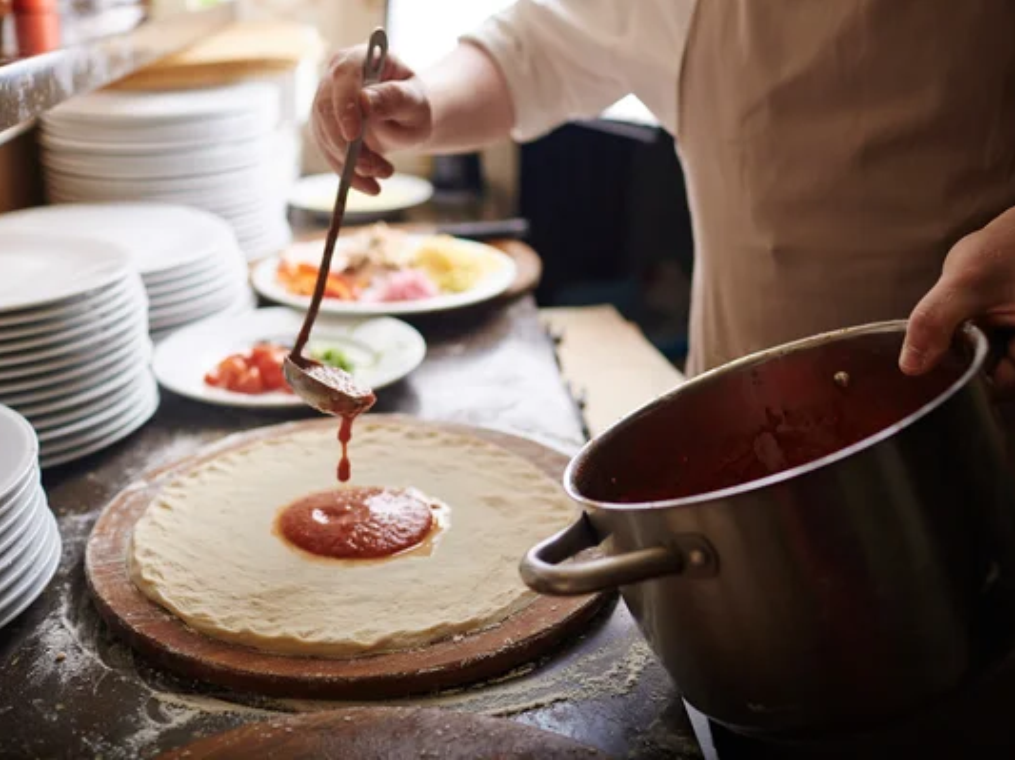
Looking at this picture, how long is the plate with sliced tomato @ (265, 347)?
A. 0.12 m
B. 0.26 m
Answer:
B.
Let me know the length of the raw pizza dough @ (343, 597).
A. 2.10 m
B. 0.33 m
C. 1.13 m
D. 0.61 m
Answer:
B.
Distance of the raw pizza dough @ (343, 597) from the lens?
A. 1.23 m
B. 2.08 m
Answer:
A.
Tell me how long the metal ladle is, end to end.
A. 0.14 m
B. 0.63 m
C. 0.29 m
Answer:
C.
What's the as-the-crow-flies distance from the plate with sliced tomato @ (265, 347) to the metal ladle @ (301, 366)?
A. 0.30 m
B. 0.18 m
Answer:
A.
